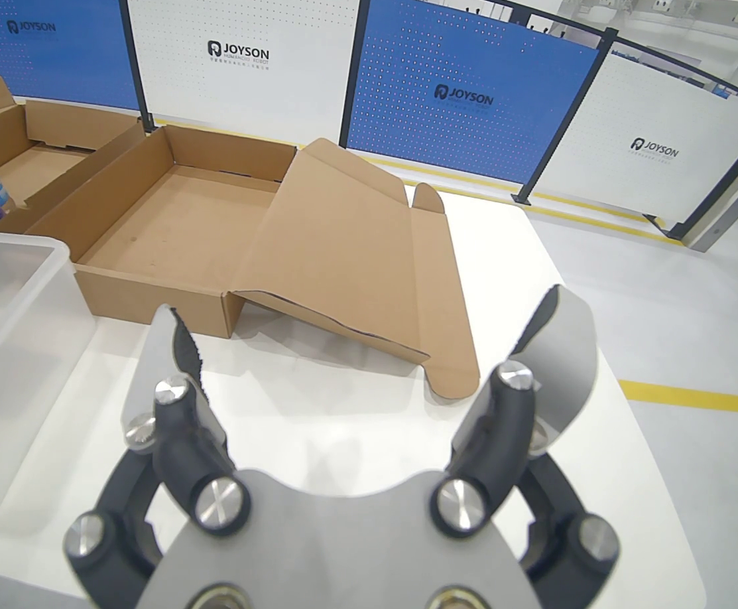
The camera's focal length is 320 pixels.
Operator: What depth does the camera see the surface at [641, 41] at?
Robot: 2143 mm
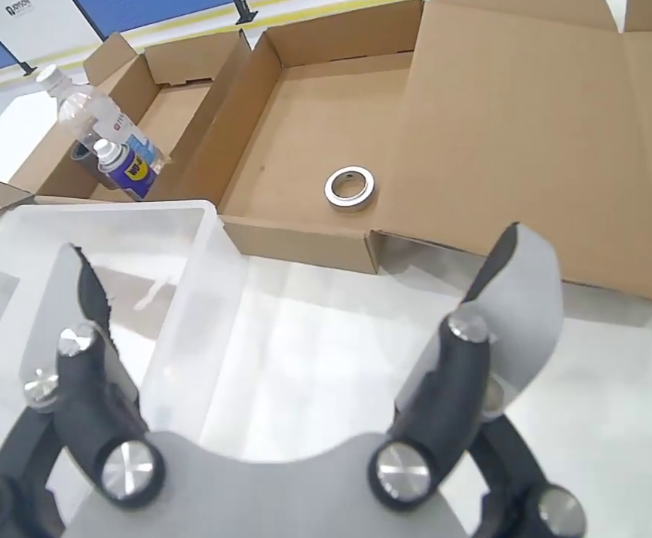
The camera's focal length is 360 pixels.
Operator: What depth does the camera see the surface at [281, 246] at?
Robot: 333 mm
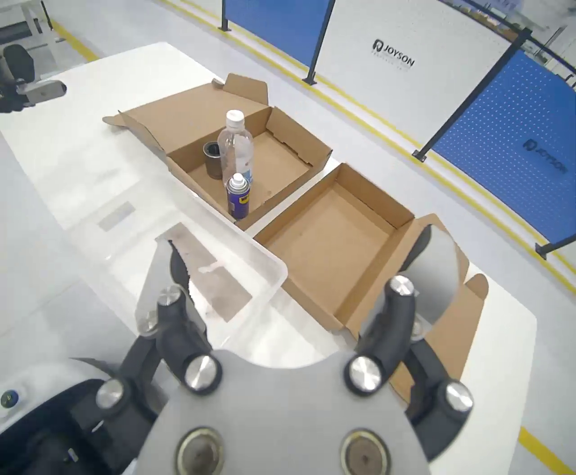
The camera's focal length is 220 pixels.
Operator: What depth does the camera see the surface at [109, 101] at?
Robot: 565 mm
